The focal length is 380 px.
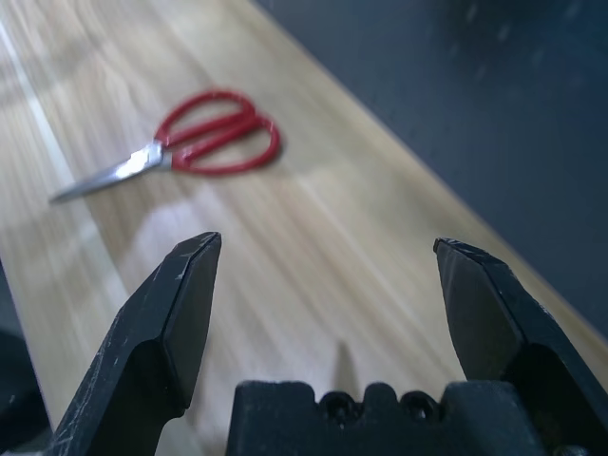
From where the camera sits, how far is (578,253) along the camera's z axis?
0.731 ft

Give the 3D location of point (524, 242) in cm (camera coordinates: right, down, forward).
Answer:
(14.8, 1.2, 24.8)

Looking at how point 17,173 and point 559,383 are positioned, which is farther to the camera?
point 17,173

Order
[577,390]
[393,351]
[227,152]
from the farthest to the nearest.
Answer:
[227,152] → [393,351] → [577,390]

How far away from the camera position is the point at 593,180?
0.20 m

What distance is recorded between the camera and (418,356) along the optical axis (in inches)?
8.15

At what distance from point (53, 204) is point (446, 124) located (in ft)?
0.88

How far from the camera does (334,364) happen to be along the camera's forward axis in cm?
20.1

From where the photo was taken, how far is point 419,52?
257 millimetres

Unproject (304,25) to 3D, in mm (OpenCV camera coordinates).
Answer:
(4, -183, 346)

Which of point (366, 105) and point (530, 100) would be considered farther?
point (366, 105)

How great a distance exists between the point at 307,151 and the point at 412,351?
163 millimetres

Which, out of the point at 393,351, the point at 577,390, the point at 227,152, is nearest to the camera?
the point at 577,390

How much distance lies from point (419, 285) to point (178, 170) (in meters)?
0.18

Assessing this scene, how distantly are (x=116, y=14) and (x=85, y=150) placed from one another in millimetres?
180

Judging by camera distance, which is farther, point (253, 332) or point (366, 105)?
point (366, 105)

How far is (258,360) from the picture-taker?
0.20 m

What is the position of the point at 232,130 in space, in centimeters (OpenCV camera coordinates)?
(-5.2, -7.2, 29.1)

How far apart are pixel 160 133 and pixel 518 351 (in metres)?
0.27

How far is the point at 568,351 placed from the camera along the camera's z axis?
7.4cm

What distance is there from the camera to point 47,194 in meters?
0.25

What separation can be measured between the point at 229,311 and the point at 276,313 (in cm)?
2.7

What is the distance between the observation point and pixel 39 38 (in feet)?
1.10
